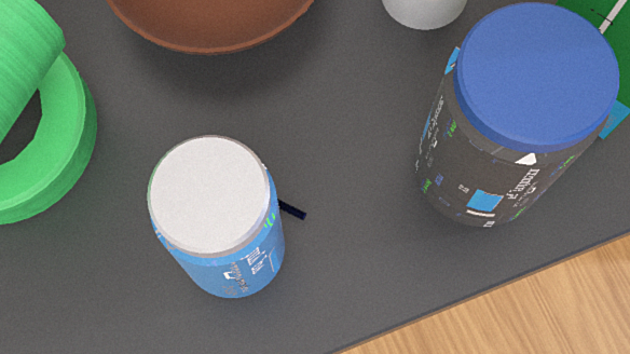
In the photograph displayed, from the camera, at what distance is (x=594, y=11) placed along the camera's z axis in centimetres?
41.7

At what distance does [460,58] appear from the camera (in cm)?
36.9

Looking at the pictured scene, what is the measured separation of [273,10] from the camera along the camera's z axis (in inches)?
20.95

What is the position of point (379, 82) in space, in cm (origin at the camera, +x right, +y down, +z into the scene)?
(4.3, -6.4, 52.3)

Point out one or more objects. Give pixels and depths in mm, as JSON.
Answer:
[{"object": "jar", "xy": [515, 111], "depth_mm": 360}]

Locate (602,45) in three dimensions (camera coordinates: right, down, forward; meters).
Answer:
(0.133, -0.061, 0.370)

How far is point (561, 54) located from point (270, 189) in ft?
0.496

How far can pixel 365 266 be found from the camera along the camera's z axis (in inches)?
19.07

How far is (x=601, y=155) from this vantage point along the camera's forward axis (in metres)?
0.507

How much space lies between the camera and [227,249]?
363 millimetres

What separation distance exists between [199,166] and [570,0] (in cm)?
21.8

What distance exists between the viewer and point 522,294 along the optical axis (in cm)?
123.6

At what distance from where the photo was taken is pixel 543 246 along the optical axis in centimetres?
48.8
